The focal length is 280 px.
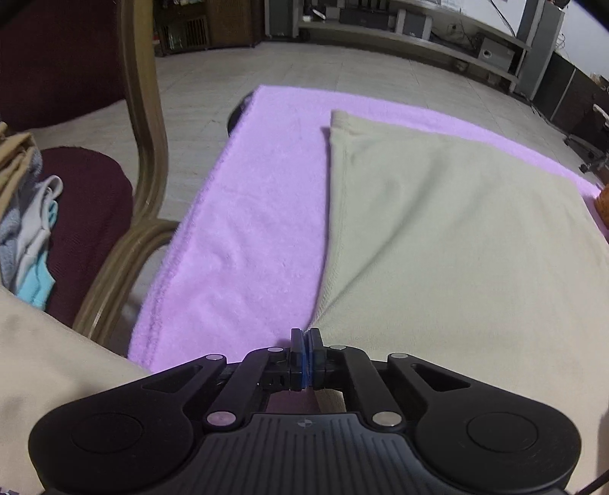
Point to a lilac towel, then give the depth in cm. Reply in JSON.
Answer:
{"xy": [235, 228], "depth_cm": 21.7}

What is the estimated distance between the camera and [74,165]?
18.7 cm

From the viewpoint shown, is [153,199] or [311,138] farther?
[311,138]

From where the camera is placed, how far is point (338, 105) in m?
0.320

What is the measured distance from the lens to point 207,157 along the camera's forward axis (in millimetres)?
825

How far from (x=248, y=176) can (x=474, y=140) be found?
295 mm

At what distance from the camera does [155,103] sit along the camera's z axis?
0.647ft

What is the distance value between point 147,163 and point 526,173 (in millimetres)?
454

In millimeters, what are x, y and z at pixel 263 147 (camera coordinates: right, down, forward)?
(-43, -124, 269)

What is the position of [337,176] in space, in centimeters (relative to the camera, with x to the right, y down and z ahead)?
(2.8, -8.4, 24.7)

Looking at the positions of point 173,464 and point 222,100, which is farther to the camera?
point 222,100

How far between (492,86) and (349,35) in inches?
44.59

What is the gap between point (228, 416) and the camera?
62mm

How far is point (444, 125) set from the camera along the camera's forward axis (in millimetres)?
315

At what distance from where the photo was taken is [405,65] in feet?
4.546

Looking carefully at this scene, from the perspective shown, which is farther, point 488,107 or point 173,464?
point 488,107

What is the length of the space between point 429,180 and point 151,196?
0.882 ft

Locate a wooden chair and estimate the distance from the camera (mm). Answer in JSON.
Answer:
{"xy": [148, 152], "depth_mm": 222}

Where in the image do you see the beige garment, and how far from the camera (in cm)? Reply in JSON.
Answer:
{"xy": [456, 236], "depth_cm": 22.0}

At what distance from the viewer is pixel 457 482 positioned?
0.125 feet
